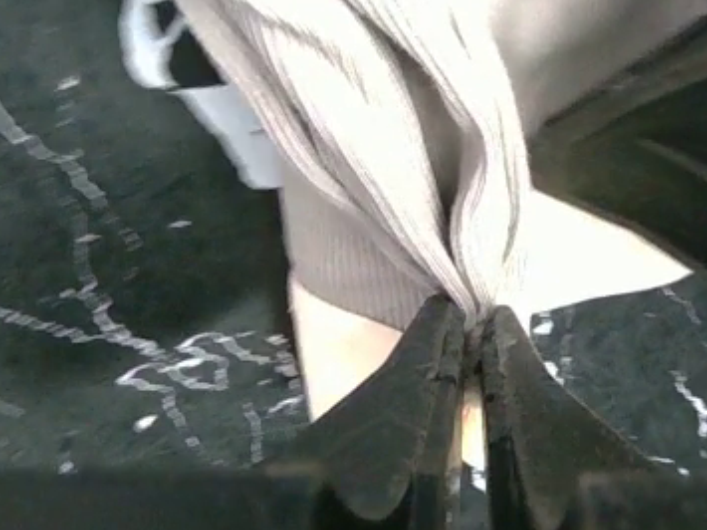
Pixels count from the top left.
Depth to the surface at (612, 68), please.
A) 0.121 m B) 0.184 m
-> B
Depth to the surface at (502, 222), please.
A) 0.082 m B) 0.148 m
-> B
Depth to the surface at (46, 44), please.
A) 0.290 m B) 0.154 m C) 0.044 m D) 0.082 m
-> B
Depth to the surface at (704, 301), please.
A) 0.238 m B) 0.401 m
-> A
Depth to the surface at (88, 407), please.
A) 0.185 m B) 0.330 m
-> A
